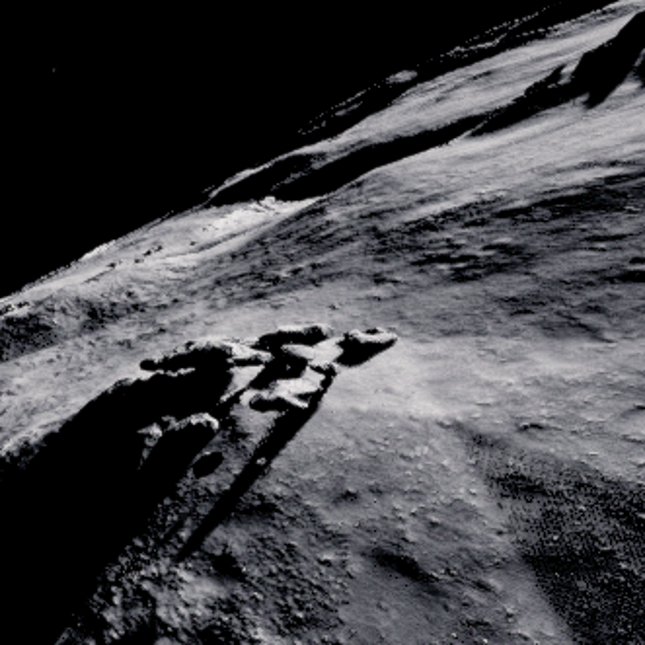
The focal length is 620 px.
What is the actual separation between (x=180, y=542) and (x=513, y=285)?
8.97 meters

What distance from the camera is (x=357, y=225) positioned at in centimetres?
2611

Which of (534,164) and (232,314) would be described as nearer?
(232,314)

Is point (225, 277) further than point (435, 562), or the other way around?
point (225, 277)

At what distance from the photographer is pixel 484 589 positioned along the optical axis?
793cm

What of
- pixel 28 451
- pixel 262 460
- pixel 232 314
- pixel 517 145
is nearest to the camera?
pixel 262 460

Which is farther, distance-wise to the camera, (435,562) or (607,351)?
(607,351)

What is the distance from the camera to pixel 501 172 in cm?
2485

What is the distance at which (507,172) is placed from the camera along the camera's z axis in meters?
24.5

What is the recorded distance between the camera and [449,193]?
25016 mm

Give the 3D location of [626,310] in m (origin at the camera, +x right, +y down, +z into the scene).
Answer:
(5.17, -0.31, 12.00)

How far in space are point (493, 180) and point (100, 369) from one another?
16667 millimetres

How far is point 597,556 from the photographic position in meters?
7.85

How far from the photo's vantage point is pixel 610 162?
19.9 metres

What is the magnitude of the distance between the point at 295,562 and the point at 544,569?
3.06m

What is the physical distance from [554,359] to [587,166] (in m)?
11.6

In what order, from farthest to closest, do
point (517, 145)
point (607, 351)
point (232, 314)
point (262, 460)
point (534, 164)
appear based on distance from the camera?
point (517, 145) → point (534, 164) → point (232, 314) → point (607, 351) → point (262, 460)

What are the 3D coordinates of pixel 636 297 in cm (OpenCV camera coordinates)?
(547, -56, 1228)

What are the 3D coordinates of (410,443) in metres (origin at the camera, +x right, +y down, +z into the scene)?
(1.26, 1.80, 10.31)

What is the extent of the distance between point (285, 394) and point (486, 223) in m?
11.3

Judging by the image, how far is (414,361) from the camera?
42.4 ft

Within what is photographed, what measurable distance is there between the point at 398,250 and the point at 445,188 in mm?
7188

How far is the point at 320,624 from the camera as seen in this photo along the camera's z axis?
317 inches
